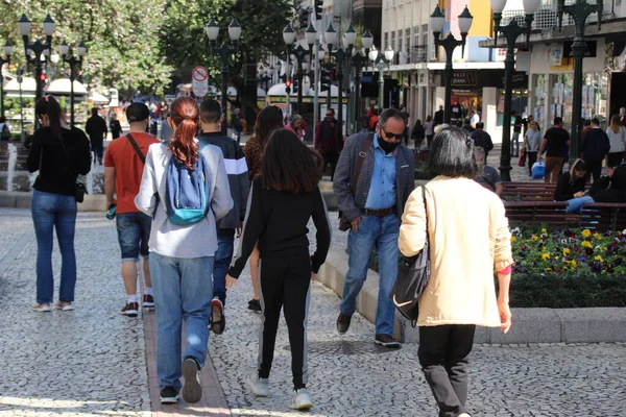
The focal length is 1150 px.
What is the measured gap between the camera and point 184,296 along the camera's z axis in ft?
20.4

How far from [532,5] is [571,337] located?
1473cm

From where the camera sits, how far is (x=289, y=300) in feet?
20.2

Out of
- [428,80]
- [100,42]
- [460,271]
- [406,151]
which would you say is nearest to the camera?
[460,271]

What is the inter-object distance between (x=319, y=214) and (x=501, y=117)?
48.9m

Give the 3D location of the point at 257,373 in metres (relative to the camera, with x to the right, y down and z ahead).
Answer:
(-0.31, 0.92, 6.40)

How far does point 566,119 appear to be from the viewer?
1447 inches

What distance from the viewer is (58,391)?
6488 mm

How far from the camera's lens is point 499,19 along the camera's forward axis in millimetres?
21953

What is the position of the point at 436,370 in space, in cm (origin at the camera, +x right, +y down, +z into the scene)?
(57, 75, 527)

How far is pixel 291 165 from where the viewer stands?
6.01 metres

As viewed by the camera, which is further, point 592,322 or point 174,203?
point 592,322

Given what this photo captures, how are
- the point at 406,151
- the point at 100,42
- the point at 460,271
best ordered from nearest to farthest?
the point at 460,271
the point at 406,151
the point at 100,42

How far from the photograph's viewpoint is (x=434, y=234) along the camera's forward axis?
522cm

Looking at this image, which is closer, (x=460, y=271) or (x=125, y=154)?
(x=460, y=271)

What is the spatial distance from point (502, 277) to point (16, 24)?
4390 cm

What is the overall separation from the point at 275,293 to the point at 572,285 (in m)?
3.10

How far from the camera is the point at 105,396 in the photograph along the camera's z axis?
6.37 m

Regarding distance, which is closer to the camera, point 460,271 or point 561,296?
point 460,271

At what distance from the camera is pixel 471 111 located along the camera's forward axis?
2235 inches

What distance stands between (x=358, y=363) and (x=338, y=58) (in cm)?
3143

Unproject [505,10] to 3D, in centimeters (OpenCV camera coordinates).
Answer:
(671, -689, 3997)

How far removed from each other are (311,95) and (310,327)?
44228 millimetres
